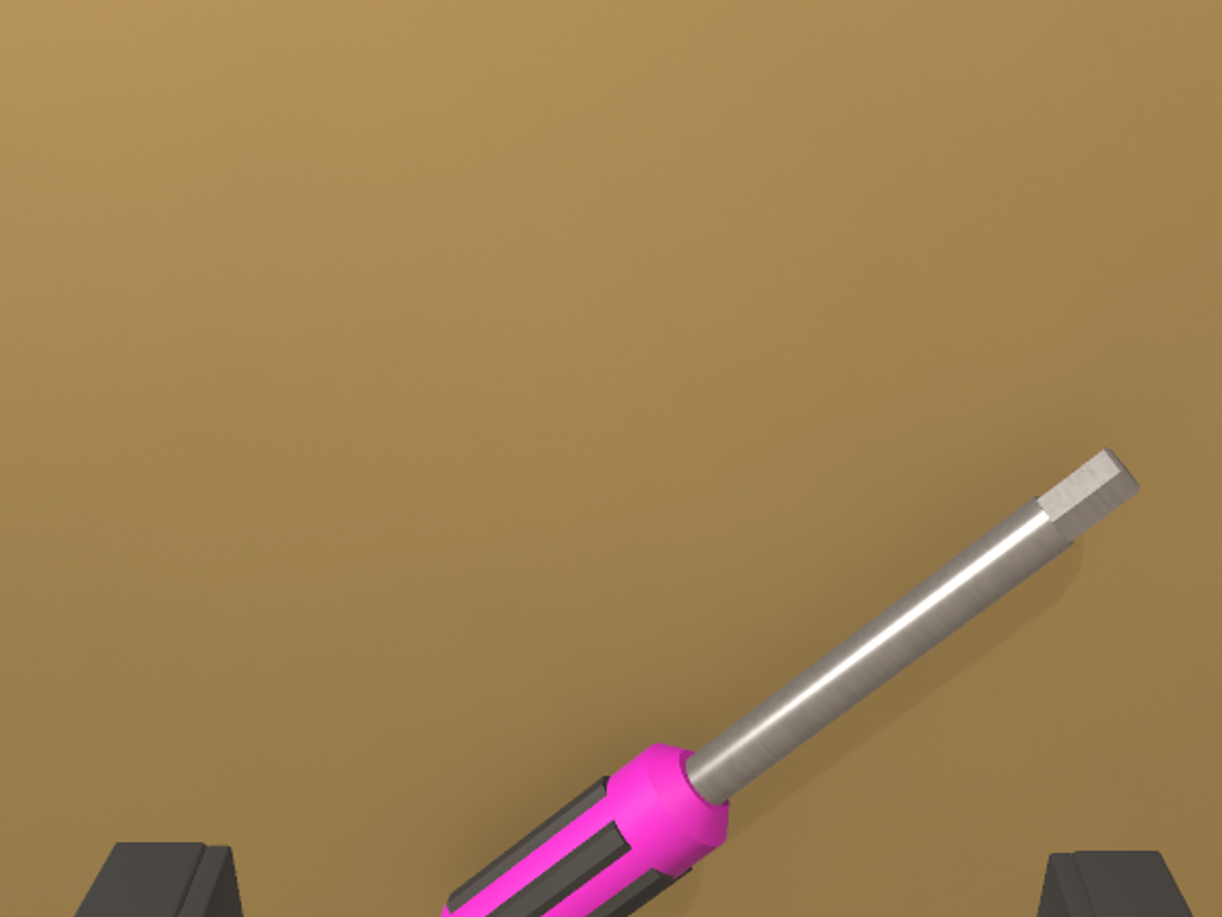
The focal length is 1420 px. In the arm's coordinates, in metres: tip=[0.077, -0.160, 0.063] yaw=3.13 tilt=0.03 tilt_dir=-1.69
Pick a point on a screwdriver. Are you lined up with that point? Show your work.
Screwdriver: pixel (691, 791)
Where the gripper would land: (646, 646)
Offset right in the picture ≈ 0.006 m
Offset up in the picture ≈ -0.014 m
Picture right, in the arm's axes = (cos(yaw), sin(yaw)) = (cos(3.13), sin(3.13)) = (-1.000, 0.012)
Picture up, in the arm's axes = (-sin(yaw), cos(yaw)) = (-0.012, -1.000)
Move = offset right · picture right + offset up · picture up = 0.006 · (-1.000, 0.012) + (-0.014) · (-0.012, -1.000) = (-0.006, 0.014) m
New position = tip + move = (0.077, -0.160) + (-0.006, 0.014) = (0.071, -0.146) m
Length of the move = √((-0.006)² + 0.014²) = 0.015 m
Lined up (within 0.02 m)? 0.015 < 0.02, so yes
